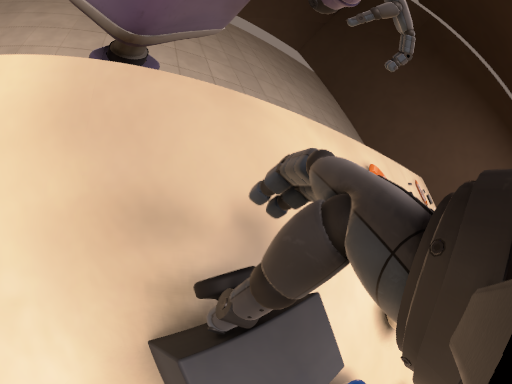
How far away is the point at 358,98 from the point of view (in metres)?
4.88

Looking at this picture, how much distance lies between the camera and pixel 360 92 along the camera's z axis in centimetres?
482.4

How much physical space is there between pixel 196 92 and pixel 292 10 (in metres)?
6.70

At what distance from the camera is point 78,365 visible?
82 mm

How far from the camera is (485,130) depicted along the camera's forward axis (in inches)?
103.78

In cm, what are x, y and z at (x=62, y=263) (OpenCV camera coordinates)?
(-14.2, 5.2, 11.2)

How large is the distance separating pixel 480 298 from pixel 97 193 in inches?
8.52

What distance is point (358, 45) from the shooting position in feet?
15.29

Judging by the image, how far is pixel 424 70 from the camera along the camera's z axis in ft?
11.48

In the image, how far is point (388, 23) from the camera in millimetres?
3888

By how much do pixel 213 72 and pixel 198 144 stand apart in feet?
7.63

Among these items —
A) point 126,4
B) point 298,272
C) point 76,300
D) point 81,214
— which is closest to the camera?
point 298,272

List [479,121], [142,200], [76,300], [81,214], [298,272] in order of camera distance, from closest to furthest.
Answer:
[298,272]
[76,300]
[81,214]
[142,200]
[479,121]

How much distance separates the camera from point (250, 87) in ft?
8.22

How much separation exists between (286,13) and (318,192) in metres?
6.89

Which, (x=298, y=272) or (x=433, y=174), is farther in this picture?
(x=433, y=174)

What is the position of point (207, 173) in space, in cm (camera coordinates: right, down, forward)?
(-5.5, -2.1, 24.4)

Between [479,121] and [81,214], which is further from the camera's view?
[479,121]

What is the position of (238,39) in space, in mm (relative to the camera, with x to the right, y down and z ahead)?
(-316, -2754, 3334)

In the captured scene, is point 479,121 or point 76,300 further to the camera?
point 479,121

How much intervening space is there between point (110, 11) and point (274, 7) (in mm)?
6364

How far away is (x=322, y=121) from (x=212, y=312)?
151.79 inches

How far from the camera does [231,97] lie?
0.36 metres
